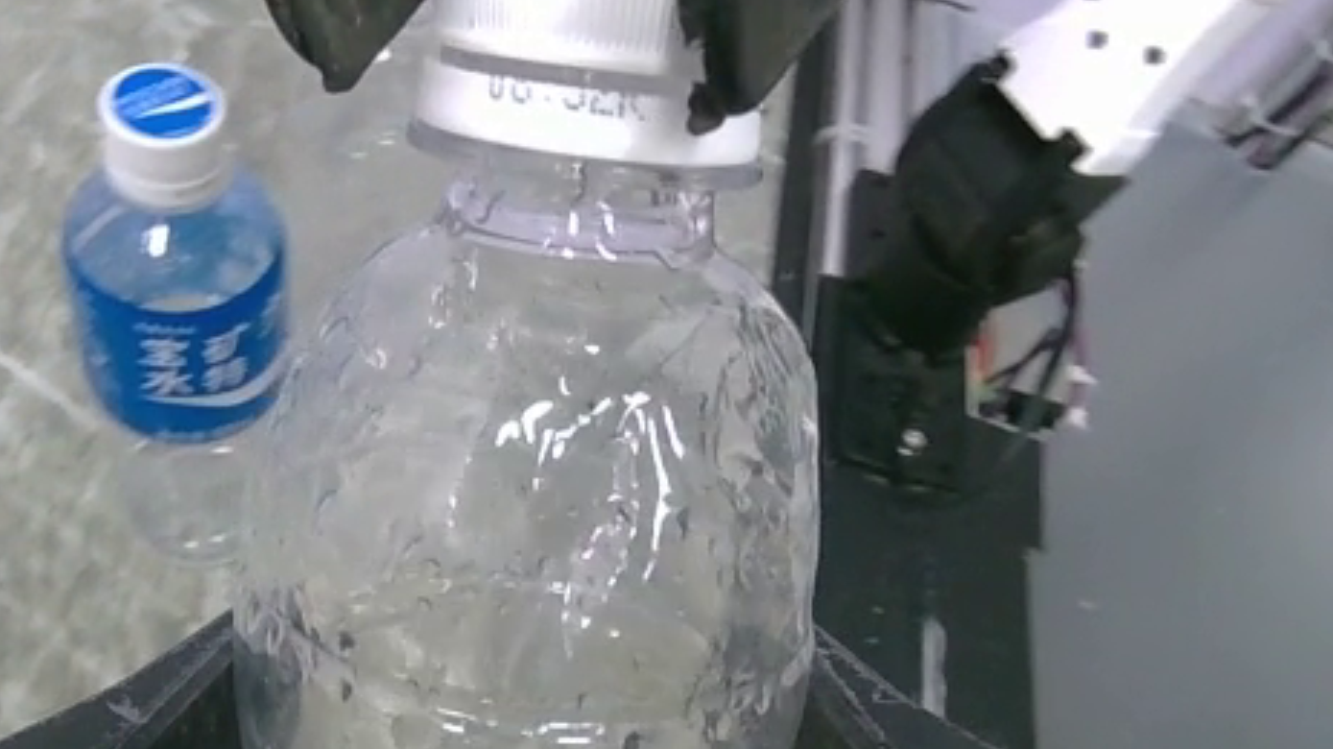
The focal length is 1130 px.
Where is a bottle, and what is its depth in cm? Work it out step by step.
Pixel: (171, 237)
Opposite edges: (76, 314), (280, 314)
Size in pixels = 280 - 76 = 204 px
Physical size ~ 5.7 cm
Depth = focal length * physical size / size in pixels = 1130 * 5.7 / 204 = 31.6 cm
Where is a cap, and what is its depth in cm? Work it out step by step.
Pixel: (159, 108)
Opposite edges: (159, 64), (166, 208)
Size in pixels = sqrt((166 - 159)**2 + (208 - 64)**2) = 144 px
Physical size ~ 3.6 cm
Depth = focal length * physical size / size in pixels = 1130 * 3.6 / 144 = 28.2 cm
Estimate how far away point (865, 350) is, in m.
0.569
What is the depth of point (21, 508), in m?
0.435
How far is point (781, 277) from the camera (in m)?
0.595
